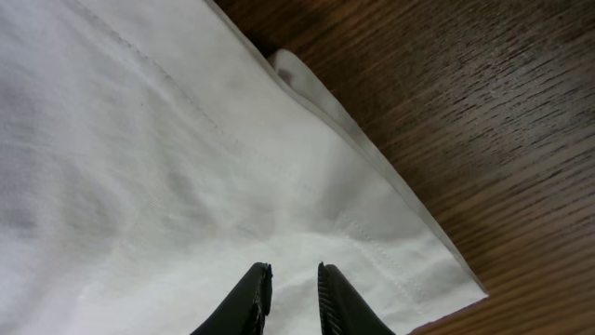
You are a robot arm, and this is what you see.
- What's the distance from my viewpoint to the spot at pixel (x=560, y=29) (metres)?
- 0.087 meters.
- The spot at pixel (x=148, y=194) is less than 0.2 meters from camera, true? (yes/no)
- Yes.
- From this vantage point, how far off is the spot at pixel (x=498, y=138) (metres)?
- 0.104 meters.
- Estimate the camera's range to the spot at pixel (x=522, y=119). [metres]
- 0.100 meters.
